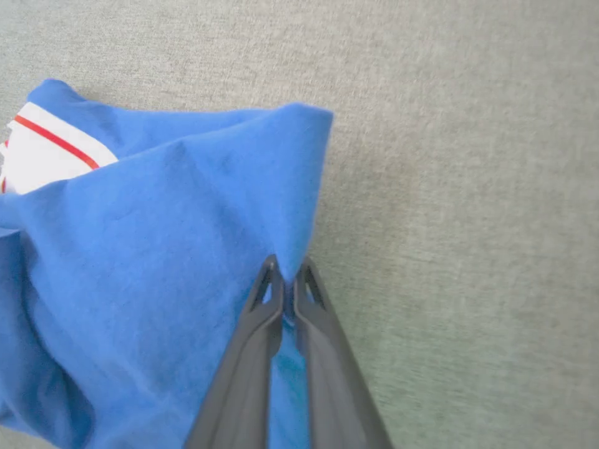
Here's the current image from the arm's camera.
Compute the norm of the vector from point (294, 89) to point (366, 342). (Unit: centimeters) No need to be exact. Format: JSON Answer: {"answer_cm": 14}
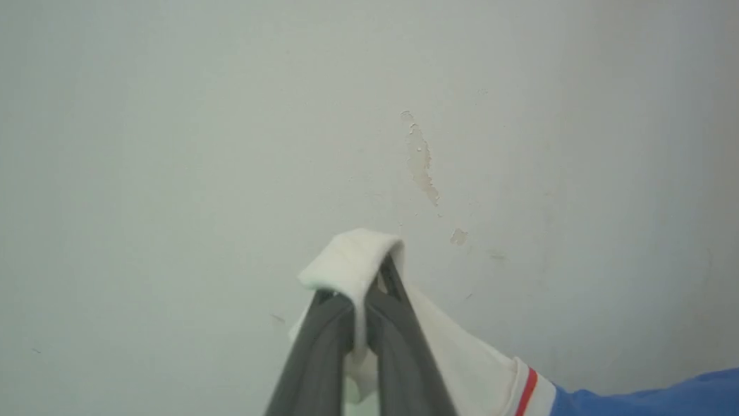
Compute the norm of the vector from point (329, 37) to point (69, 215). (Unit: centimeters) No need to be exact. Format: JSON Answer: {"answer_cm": 30}
